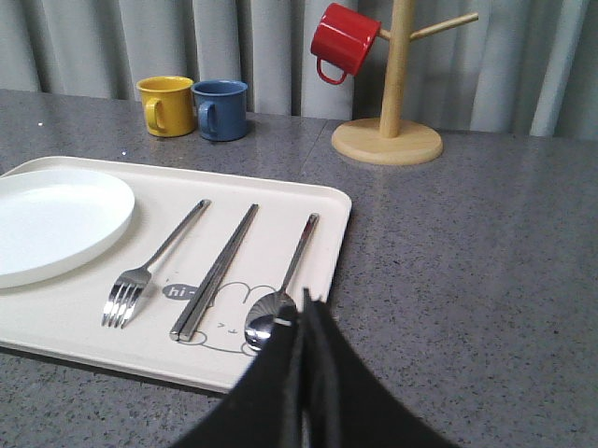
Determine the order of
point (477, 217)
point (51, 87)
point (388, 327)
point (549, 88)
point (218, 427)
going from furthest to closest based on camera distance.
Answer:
point (51, 87)
point (549, 88)
point (477, 217)
point (388, 327)
point (218, 427)

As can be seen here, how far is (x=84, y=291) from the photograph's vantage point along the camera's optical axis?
358mm

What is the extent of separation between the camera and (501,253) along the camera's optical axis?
16.15 inches

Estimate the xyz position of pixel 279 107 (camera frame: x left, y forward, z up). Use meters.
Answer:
(0.026, 0.732, 0.168)

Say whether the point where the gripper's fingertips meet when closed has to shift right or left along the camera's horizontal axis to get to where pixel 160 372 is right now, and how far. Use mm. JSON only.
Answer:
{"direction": "left", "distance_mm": 86}

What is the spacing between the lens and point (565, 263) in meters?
0.399

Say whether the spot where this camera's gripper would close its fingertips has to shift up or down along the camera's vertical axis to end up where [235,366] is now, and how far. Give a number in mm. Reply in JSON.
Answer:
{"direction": "down", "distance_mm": 67}

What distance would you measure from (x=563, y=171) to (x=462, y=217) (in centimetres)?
18.9

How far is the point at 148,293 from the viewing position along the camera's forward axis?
1.172 feet

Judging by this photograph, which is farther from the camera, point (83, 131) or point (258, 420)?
point (83, 131)

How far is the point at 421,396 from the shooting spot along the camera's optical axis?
0.922ft

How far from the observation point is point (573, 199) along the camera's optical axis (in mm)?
498

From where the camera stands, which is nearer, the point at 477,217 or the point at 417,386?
the point at 417,386

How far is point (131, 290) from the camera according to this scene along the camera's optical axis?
1.114ft

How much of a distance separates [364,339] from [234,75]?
53.9 centimetres

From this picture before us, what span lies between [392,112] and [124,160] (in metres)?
0.348

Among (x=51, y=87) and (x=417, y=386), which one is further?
(x=51, y=87)

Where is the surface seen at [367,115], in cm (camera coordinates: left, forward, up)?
(-11.4, 73.3, 15.6)

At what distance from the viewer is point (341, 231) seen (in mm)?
421

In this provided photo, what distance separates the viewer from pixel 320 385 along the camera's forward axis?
0.078 meters

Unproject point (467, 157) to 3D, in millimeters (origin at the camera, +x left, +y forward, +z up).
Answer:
(-220, 594, 72)

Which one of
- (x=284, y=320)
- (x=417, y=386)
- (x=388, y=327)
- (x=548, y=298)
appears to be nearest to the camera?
(x=284, y=320)

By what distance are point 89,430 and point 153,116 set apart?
0.438m

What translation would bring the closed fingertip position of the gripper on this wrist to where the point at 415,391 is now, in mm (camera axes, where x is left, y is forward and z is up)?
(-70, 167, -77)

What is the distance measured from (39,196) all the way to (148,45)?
364 mm

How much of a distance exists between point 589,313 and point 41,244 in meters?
0.449

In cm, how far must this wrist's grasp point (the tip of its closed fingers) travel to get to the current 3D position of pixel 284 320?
1.5
